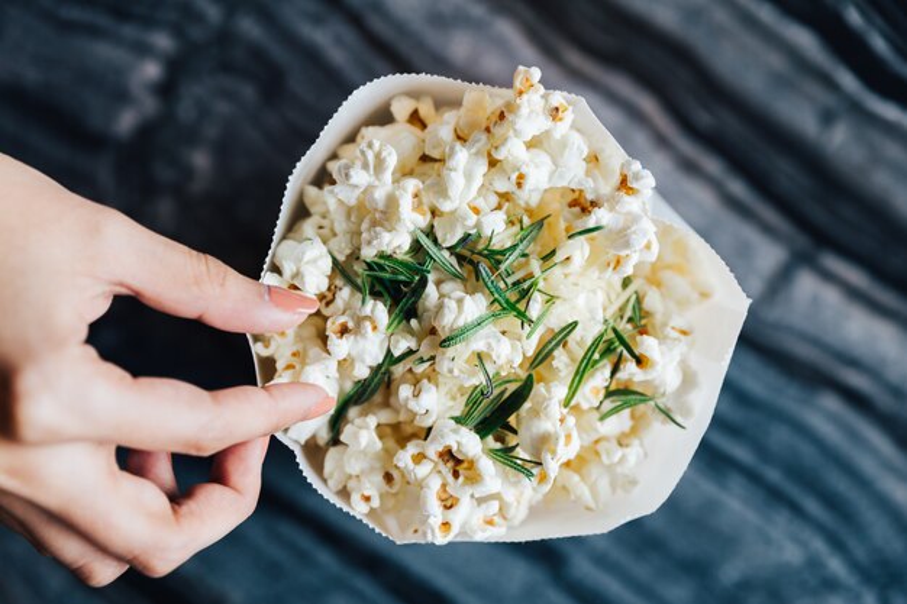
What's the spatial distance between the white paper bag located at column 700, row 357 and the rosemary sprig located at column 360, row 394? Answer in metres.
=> 0.097m
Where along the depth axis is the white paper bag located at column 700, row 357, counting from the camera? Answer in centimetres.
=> 35.4cm
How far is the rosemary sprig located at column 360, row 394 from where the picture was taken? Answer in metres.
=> 0.338m
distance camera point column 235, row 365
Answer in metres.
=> 0.380m
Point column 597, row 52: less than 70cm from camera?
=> Yes
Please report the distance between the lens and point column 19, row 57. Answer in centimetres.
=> 37.5cm
